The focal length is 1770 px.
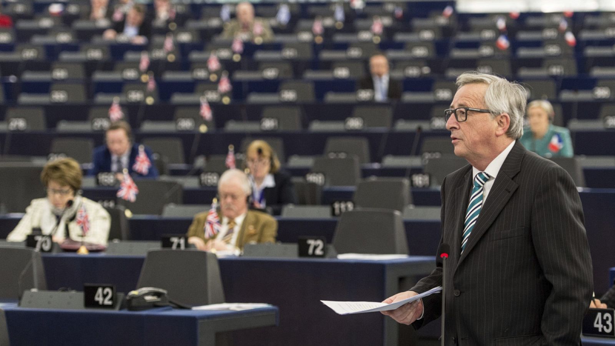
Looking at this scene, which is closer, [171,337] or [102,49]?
[171,337]

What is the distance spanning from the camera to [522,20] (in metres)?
27.1

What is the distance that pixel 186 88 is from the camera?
20.0m

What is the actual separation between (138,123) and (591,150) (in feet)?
16.9

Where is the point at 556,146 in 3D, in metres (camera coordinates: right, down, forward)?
(1.74, -0.19, 12.40)

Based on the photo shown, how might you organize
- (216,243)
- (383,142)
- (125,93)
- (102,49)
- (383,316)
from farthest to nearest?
1. (102,49)
2. (125,93)
3. (383,142)
4. (216,243)
5. (383,316)

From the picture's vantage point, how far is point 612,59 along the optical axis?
20680 mm

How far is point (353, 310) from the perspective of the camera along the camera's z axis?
4348 mm

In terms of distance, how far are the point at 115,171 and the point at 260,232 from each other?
422cm

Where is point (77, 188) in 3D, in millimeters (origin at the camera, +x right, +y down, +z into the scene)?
(-1314, 91, 10141)

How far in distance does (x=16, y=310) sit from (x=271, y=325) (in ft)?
3.23

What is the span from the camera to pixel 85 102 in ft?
62.9

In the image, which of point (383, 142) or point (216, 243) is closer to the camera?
point (216, 243)

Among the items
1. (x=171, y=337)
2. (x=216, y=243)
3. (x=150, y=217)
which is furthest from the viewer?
(x=150, y=217)

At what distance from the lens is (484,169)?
14.4 feet

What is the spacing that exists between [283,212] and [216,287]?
10.9 feet

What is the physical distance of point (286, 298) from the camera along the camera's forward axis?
8.25m

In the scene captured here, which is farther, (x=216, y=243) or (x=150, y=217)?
(x=150, y=217)

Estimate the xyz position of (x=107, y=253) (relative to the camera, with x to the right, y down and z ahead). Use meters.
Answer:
(-1.03, 0.42, 9.10)

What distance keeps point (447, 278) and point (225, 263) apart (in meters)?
4.08

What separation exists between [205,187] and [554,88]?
5.60 m

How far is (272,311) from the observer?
686 cm

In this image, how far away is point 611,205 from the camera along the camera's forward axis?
9346 millimetres
